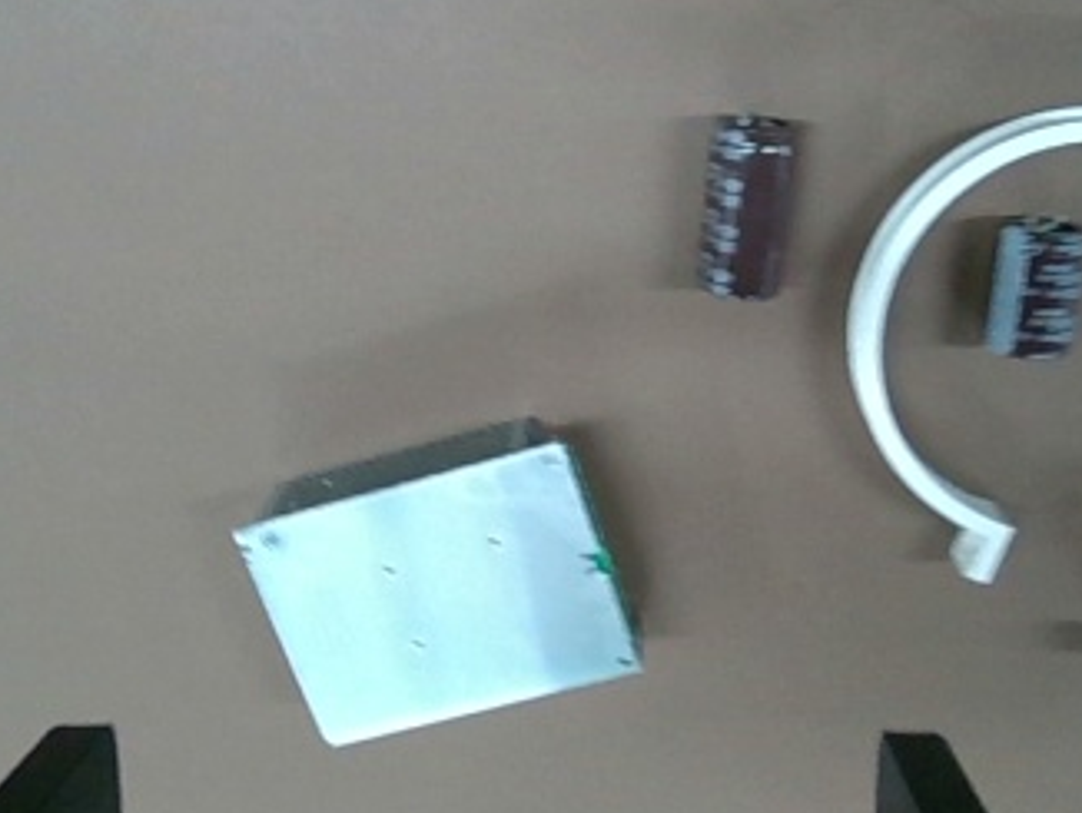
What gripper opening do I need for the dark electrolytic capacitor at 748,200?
The dark electrolytic capacitor at 748,200: about 1.2 inches.

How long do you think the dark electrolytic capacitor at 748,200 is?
I'd say 2.4 inches.

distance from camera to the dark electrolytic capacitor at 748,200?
It's 17.4 inches away.

